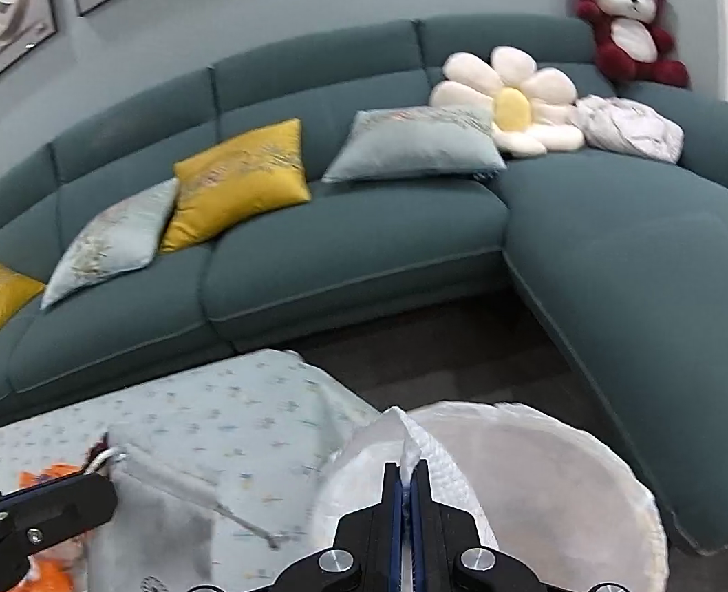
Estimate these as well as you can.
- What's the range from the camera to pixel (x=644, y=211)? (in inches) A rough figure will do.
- ~28in
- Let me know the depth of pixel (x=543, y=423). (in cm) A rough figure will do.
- ~31cm
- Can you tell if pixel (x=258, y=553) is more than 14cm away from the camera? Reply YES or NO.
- YES
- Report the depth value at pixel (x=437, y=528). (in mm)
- ~87mm
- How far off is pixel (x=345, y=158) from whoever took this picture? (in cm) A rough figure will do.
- ~105cm
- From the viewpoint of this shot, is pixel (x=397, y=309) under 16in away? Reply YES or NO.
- NO
